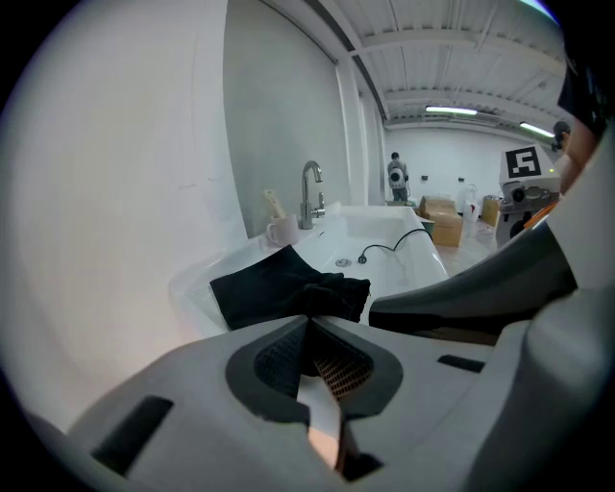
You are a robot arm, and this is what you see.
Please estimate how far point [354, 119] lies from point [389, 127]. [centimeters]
Best guess: 339.4 cm.
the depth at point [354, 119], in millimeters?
I'd say 1311 mm.
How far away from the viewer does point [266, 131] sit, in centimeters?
50.3 cm, roughly.
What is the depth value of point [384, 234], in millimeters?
Somewhere near 714 mm.
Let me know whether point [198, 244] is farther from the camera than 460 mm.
no
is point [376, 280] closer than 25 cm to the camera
no
